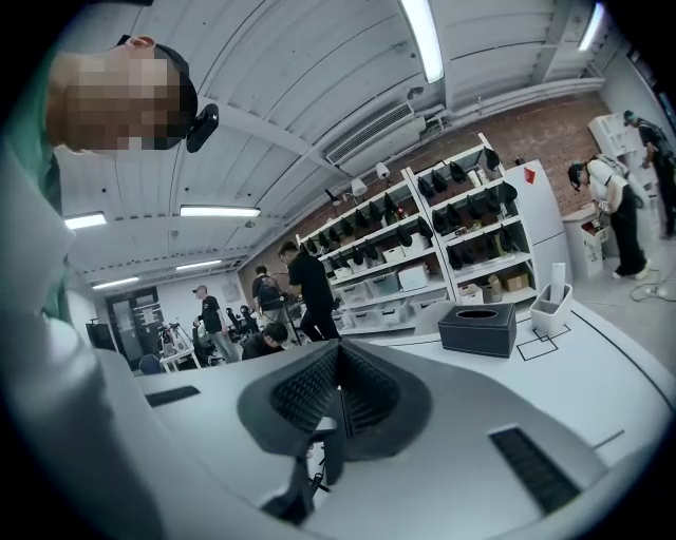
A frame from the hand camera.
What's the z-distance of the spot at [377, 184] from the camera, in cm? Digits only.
268.3
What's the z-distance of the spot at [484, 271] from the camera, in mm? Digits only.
1485
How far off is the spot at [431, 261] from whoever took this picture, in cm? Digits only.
230.7
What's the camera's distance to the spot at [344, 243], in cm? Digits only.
252.9
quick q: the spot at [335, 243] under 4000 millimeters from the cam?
Yep.
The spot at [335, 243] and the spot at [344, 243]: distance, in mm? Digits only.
243
